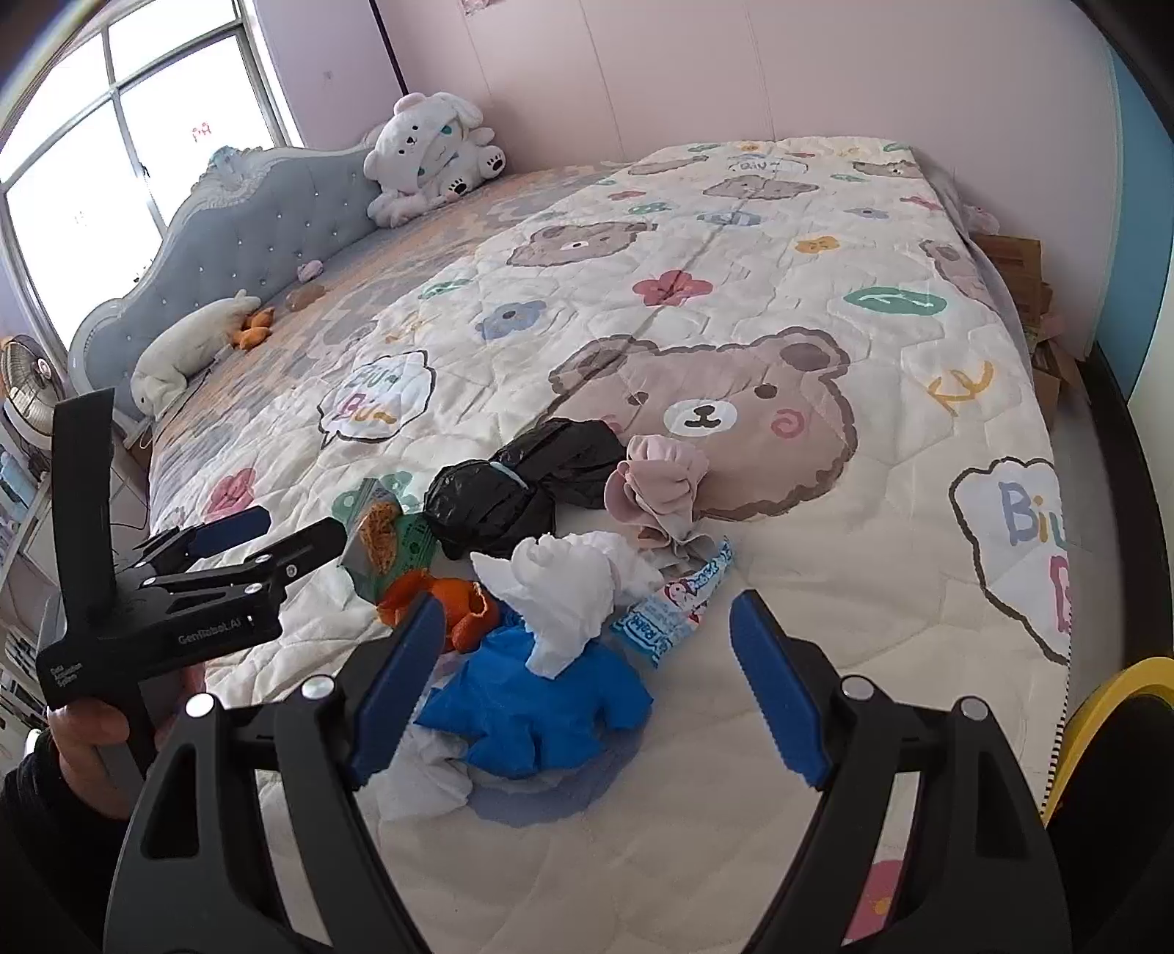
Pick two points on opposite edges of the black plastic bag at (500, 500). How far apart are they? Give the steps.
Physical size: about 12.2 cm
Opposite edges: (433, 532), (620, 444)
Size in the image = sqrt((620 - 433)^2 + (532 - 444)^2) = 207 px
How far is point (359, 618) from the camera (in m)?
0.240
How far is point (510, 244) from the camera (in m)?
0.721
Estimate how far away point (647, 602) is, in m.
0.183
